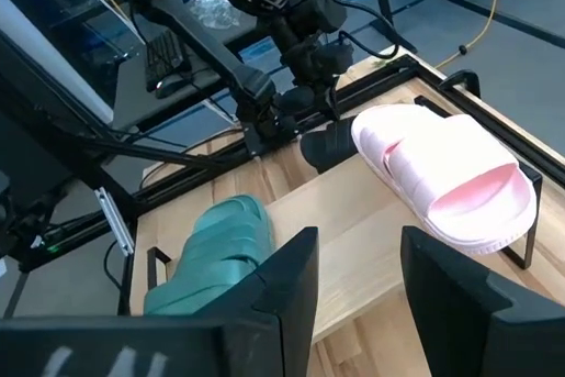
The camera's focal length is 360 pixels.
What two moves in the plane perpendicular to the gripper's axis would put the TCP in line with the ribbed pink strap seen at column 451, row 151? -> 9.8cm to the right; 3.2cm down
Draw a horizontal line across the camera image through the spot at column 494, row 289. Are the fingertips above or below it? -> Above
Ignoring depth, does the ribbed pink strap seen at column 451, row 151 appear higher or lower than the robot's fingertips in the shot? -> Higher
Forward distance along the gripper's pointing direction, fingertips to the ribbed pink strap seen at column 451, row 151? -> Approx. 21.5cm
